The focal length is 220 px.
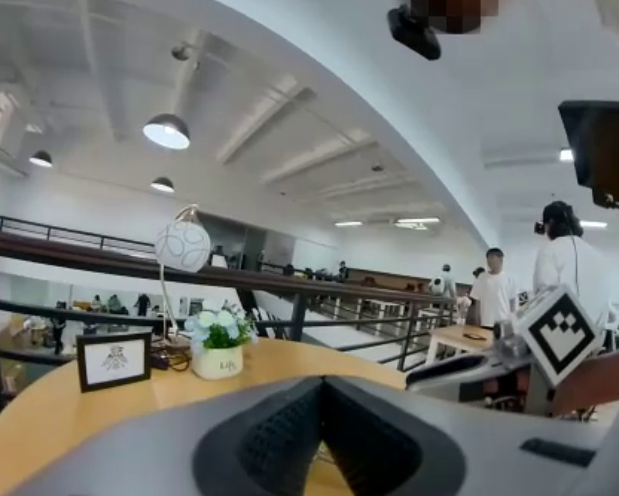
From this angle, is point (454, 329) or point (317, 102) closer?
point (454, 329)

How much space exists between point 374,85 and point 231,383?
1656 mm

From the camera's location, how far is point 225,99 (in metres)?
2.836

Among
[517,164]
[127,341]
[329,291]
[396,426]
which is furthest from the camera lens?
[517,164]

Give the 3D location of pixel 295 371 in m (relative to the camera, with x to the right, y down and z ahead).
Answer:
(-0.042, 0.347, 0.575)

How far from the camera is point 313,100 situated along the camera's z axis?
2621mm

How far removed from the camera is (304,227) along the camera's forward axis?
18.502 feet

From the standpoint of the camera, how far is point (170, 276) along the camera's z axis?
64.5 centimetres

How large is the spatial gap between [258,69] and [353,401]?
3.136 metres

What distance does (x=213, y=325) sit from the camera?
43.4 centimetres

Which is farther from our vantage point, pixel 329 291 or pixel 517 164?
pixel 517 164

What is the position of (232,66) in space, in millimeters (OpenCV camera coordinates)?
(-915, -2165, 2242)

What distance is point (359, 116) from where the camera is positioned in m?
1.316

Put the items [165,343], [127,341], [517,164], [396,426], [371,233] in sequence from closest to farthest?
[396,426], [127,341], [165,343], [517,164], [371,233]

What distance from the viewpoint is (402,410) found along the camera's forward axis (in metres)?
0.063

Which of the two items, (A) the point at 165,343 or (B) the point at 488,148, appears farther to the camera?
(B) the point at 488,148

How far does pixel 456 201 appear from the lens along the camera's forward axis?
82.82 inches

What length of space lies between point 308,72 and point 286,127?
2477 mm

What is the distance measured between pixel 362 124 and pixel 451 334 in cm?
155.9

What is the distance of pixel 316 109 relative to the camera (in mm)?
2773

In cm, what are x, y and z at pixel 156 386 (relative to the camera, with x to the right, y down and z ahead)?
(-32.3, 28.0, 36.7)

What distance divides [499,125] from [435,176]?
142.5 centimetres

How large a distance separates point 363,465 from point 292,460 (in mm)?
29
